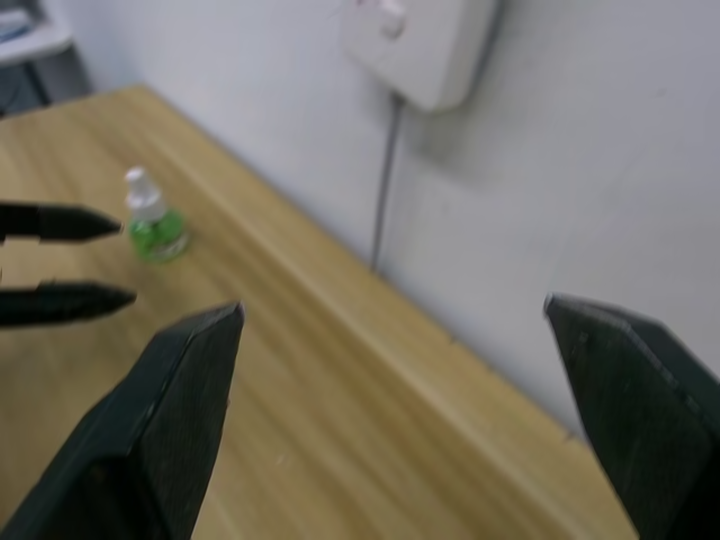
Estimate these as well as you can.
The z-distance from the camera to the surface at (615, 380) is 76 millimetres.
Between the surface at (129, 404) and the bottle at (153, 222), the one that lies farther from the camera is the bottle at (153, 222).
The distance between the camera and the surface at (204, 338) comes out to 81 millimetres.
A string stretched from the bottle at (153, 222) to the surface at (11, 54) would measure 787 millimetres.
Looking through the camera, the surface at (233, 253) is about 374 millimetres away.
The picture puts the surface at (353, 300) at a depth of 344 millimetres.
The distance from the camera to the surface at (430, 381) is 301 millimetres.
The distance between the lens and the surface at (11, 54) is 834 millimetres.
